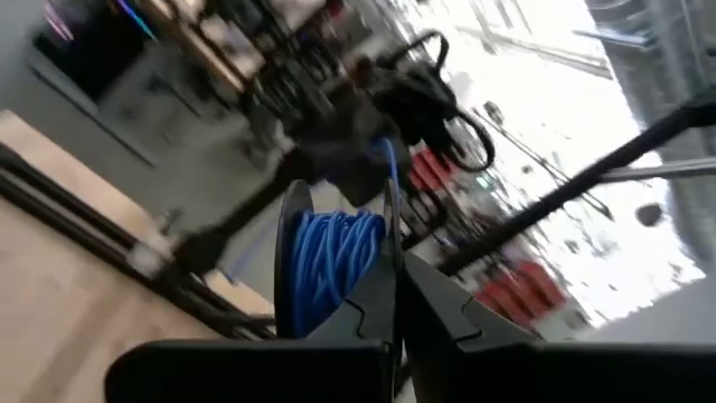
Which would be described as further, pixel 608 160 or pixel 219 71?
pixel 219 71

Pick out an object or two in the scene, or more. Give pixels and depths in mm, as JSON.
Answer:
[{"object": "spool", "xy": [333, 260], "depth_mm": 115}]

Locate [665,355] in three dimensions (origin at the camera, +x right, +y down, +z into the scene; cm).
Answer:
(2.9, 1.4, 3.4)

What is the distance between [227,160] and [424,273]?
3.142 metres

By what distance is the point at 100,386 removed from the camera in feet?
1.754

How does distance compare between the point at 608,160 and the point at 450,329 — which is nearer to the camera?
the point at 450,329

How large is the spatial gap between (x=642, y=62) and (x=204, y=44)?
271.7 centimetres

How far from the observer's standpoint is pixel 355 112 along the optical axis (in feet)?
0.870

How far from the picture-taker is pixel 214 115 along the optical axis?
3.186 meters

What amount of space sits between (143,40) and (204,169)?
984 millimetres

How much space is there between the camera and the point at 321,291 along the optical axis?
0.372ft

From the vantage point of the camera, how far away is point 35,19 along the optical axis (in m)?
2.047

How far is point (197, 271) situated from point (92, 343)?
209mm

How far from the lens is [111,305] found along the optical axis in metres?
0.621

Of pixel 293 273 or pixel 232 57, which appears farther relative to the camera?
pixel 232 57

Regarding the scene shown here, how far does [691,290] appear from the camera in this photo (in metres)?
2.896

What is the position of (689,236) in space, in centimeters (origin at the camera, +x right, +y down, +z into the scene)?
(278.9, 27.3, 303.1)

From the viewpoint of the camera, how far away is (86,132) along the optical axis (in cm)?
190.7
